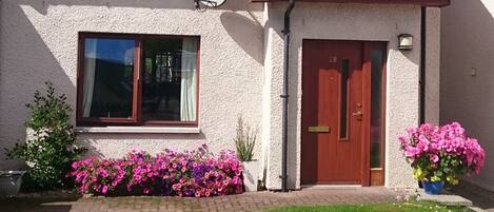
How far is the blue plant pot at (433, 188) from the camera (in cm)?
860.9
